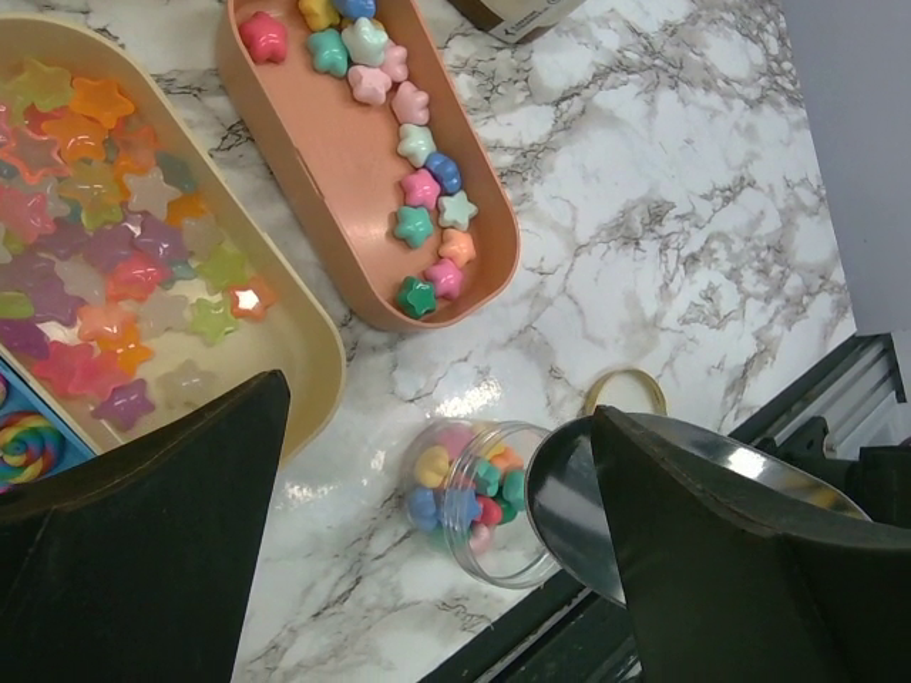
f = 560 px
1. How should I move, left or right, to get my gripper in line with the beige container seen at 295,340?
Left.
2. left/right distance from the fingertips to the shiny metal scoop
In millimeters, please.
35 mm to the right, more or less.
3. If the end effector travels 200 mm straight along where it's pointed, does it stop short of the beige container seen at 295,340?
No
